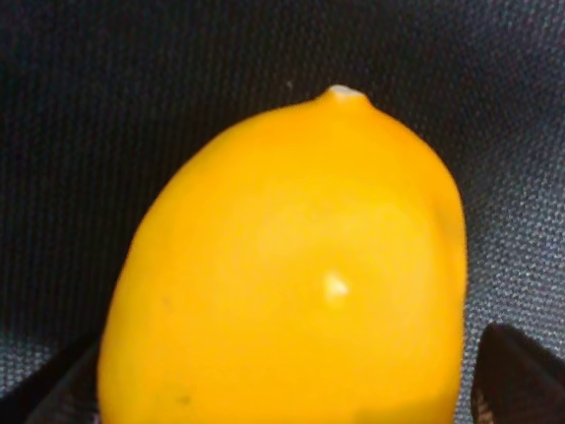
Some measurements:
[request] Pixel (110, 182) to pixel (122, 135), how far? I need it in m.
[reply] 0.010 m
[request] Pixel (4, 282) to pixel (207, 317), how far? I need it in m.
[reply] 0.066 m
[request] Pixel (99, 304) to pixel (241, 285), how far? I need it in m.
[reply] 0.061 m
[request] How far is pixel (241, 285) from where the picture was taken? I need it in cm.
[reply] 8.0 cm
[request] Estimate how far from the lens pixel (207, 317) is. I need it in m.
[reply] 0.080 m
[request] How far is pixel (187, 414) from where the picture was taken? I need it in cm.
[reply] 8.0 cm
